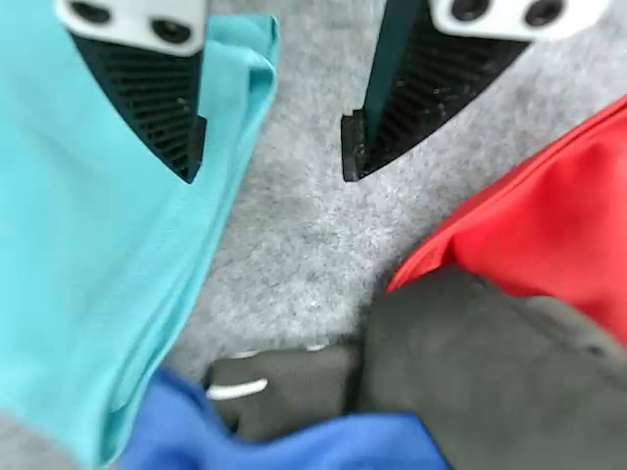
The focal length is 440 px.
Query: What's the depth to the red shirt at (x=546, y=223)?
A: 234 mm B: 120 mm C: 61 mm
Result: B
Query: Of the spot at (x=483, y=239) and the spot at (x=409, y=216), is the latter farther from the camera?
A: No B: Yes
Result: B
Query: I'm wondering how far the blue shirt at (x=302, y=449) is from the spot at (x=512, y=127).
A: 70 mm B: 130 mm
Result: B
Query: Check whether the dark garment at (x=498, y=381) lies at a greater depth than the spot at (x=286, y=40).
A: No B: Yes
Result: A
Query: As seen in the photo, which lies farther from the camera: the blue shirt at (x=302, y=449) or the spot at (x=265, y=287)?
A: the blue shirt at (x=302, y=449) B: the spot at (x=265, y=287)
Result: B
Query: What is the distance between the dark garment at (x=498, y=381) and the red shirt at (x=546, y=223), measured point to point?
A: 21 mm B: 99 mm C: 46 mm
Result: C
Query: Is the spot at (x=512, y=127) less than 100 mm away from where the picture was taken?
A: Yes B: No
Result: B
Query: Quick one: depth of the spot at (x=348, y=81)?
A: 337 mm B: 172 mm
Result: B
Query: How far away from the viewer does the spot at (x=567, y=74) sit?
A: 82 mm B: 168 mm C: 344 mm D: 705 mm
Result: B
